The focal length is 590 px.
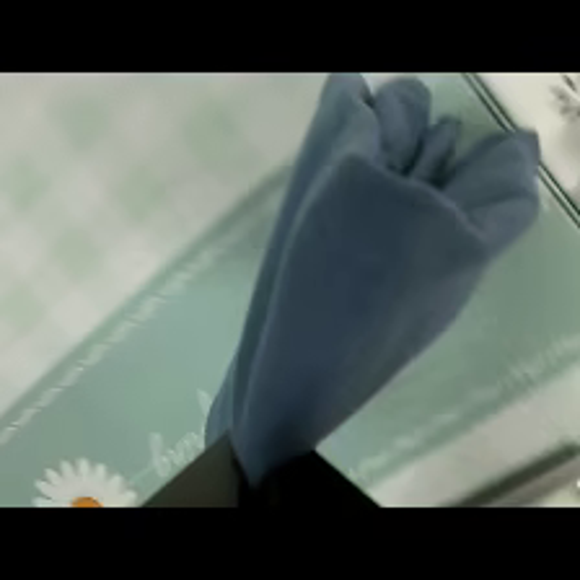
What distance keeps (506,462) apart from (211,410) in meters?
0.259

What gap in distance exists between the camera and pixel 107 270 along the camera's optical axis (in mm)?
553

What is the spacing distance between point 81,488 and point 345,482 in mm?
523

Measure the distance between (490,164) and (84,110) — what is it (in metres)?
0.341

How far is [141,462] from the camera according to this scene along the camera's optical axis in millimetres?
586

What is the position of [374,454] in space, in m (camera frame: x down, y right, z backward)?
(0.116, 0.107, -0.519)

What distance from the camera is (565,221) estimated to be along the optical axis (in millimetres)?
439

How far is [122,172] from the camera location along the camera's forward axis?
1.733 ft

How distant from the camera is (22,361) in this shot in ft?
1.959

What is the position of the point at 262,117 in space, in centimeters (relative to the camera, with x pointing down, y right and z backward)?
(-16.8, 0.9, -48.7)

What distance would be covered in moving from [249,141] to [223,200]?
0.054 metres

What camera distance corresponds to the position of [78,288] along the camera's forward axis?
56.5 centimetres

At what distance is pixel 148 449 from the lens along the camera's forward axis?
581mm

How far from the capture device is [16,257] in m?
0.572

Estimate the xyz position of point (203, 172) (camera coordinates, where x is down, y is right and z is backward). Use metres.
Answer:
(-0.129, -0.042, -0.509)

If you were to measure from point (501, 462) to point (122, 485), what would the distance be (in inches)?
13.96

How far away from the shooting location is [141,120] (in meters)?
0.514

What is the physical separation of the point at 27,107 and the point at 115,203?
115mm
